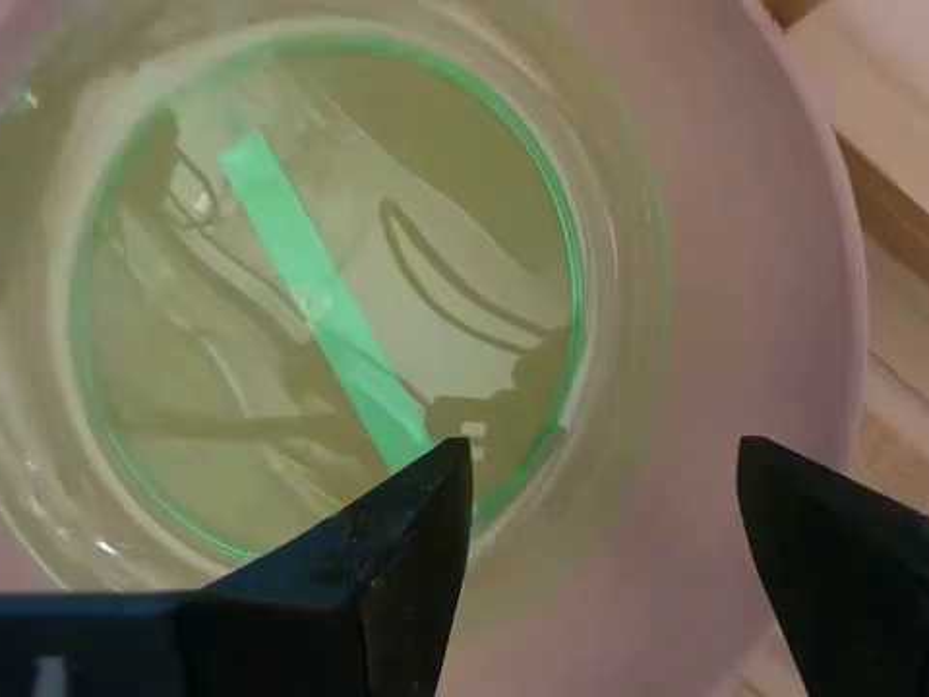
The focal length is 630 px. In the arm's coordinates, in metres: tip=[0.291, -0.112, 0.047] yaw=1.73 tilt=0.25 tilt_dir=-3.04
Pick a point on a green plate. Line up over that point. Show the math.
Green plate: at (306, 332)
Where the gripper would land: (594, 408)
Gap right in the image ≈ -0.071 m
Gap up in the image ≈ 0.019 m
Image right, in the arm's axes = (cos(yaw), sin(yaw)) = (cos(1.73), sin(1.73)) = (-0.159, 0.987)
Image up, in the arm's axes = (-sin(yaw), cos(yaw)) = (-0.987, -0.159)
Move = gap right · image right + gap up · image up = -0.071 · (-0.159, 0.987) + 0.019 · (-0.987, -0.159) = (-0.007, -0.073) m
New position = tip + move = (0.291, -0.112) + (-0.007, -0.073) = (0.284, -0.185) m
Length of the move = √((-0.007)² + (-0.073)²) = 0.073 m
Lined up already (within 0.02 m)? 0.073 ≥ 0.02, so no
